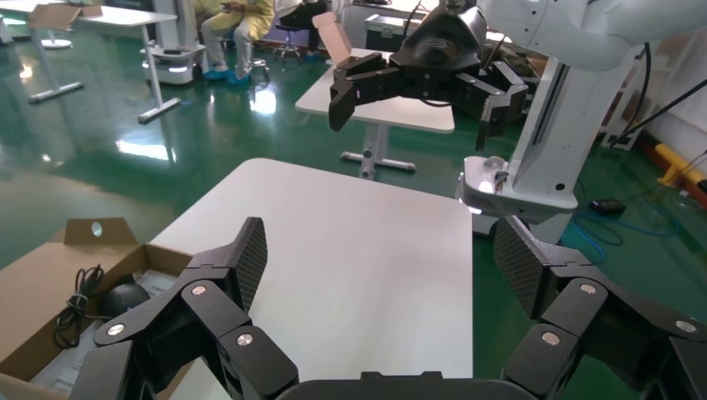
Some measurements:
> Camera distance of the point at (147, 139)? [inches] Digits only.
104.6
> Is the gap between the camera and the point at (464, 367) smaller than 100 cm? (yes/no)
Yes.
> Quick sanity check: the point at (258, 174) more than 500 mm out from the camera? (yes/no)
Yes.
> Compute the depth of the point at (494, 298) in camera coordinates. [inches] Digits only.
68.4
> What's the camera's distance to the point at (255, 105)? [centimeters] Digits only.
335.2
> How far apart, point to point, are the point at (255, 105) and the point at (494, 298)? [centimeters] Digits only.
264.8
